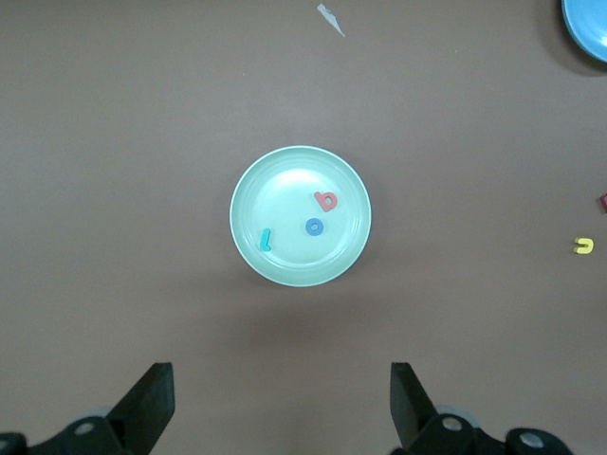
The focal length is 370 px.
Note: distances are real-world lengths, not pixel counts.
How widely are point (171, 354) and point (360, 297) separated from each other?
30.4 centimetres

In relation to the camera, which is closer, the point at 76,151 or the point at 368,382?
the point at 76,151

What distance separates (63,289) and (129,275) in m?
0.103

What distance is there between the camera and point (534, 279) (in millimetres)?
563

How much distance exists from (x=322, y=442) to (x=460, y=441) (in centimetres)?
56.8

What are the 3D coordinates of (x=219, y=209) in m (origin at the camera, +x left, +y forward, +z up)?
(0.127, 0.536, 0.032)

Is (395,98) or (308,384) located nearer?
(395,98)

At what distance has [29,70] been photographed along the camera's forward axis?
0.504 m

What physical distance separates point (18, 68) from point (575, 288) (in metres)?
0.876

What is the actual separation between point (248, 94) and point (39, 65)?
0.952 ft

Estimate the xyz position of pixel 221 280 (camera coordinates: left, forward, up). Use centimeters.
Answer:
(12.7, 54.9, -7.2)

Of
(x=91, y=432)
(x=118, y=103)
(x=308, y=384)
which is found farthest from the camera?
(x=308, y=384)

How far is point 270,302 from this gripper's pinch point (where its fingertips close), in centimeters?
39.6

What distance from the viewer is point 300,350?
567 millimetres

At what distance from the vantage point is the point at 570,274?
1.849ft

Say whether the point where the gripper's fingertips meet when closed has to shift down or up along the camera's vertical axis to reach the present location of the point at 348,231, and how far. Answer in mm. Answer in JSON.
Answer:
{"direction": "up", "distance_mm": 62}

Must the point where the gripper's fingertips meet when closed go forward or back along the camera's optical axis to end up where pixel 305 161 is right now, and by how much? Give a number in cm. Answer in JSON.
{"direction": "forward", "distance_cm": 35.8}

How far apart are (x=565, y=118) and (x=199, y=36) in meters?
0.538

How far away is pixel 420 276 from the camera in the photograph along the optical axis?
0.557 meters

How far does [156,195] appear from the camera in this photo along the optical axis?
53.1 centimetres

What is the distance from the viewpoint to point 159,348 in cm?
56.0

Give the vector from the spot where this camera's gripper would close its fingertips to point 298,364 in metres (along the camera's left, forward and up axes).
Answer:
(0.002, 0.405, -0.144)

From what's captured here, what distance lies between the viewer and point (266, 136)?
1.720 ft

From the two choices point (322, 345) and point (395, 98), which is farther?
point (322, 345)

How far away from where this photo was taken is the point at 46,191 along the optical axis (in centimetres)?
52.5

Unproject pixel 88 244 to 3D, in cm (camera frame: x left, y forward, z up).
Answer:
(32.0, 53.7, -1.8)

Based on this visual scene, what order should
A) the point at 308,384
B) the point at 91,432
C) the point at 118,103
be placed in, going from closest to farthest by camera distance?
1. the point at 91,432
2. the point at 118,103
3. the point at 308,384
